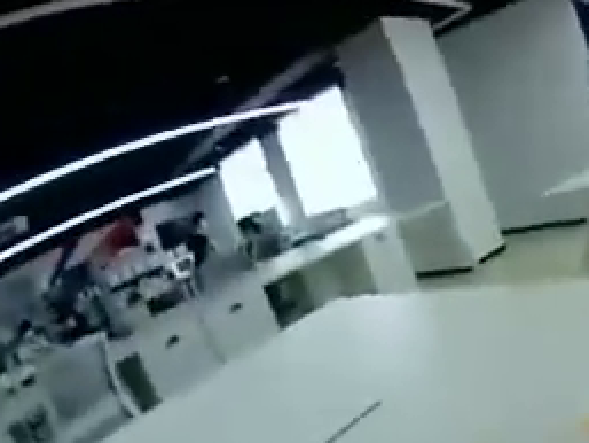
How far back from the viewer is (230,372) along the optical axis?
3.513 feet

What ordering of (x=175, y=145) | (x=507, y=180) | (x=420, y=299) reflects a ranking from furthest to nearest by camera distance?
(x=175, y=145)
(x=507, y=180)
(x=420, y=299)

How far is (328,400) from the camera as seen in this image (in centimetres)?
68.0

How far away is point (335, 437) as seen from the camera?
556 millimetres

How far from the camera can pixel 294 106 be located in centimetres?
635.2

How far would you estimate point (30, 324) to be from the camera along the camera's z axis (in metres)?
5.219

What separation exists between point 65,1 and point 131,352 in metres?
1.983

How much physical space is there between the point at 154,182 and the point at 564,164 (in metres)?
5.014

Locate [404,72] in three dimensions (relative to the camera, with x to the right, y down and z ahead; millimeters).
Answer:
(1007, -1519, 4605)

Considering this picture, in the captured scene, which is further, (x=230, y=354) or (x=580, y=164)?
(x=580, y=164)

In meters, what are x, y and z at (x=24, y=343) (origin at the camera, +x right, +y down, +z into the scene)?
(-3.354, 1.194, 5.101)

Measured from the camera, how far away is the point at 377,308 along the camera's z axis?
44.32 inches

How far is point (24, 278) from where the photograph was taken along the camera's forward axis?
532.7 cm

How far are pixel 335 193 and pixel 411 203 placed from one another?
1418mm

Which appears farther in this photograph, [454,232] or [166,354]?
[454,232]

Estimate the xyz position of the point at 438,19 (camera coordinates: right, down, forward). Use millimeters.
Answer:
(1525, -2461, 5220)

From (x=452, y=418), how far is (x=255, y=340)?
227.6 cm

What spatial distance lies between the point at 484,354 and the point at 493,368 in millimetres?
56

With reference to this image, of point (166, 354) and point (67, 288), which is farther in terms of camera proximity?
point (67, 288)

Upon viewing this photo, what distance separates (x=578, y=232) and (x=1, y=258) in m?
6.617

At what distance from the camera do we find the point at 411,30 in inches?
189.77

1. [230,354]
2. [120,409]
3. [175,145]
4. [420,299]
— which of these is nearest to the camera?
[420,299]

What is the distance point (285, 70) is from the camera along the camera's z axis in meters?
5.394
